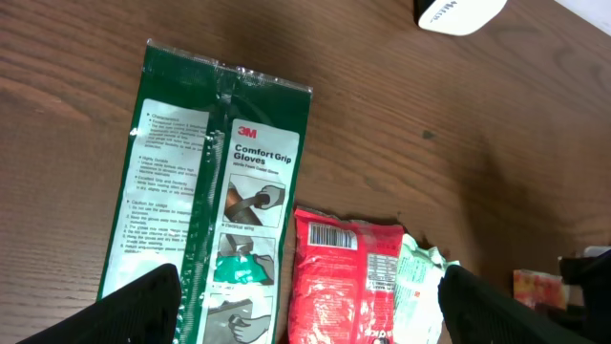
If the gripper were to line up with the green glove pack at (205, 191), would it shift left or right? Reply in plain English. I'd say left.
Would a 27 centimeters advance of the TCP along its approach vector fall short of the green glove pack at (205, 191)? No
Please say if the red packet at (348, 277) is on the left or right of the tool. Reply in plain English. For the red packet at (348, 277), it's right.
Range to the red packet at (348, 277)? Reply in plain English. It's roughly 26.0 centimeters from the lens.
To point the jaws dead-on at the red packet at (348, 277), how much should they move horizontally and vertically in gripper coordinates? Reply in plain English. The alignment correction needed for the red packet at (348, 277) in the gripper frame is 3.5 centimeters to the right and 12.1 centimeters down.
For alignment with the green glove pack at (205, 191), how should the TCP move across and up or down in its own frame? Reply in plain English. Go 8.0 centimeters to the left and 4.8 centimeters down.
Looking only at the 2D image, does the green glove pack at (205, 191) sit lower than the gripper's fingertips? No.
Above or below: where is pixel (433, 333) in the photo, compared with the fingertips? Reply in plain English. Pixel (433, 333) appears below the fingertips in the photo.
